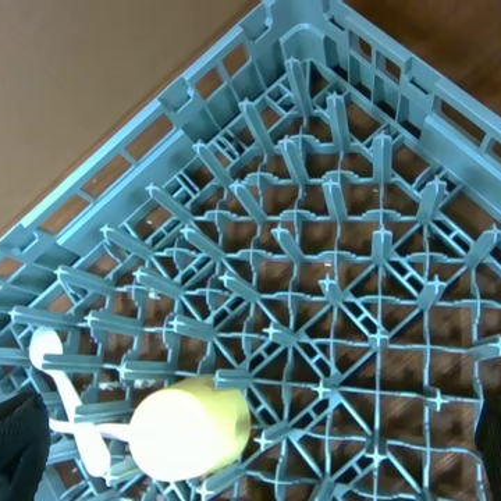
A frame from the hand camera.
Which side should I shove the dishwasher rack at (379,280) from, right or left, so it slides out of the frame across the closer side edge? Answer: left
Compared with panning right, does panning the camera left carry less or more chance of the dishwasher rack at (379,280) blocking the middle of the view? Answer: less
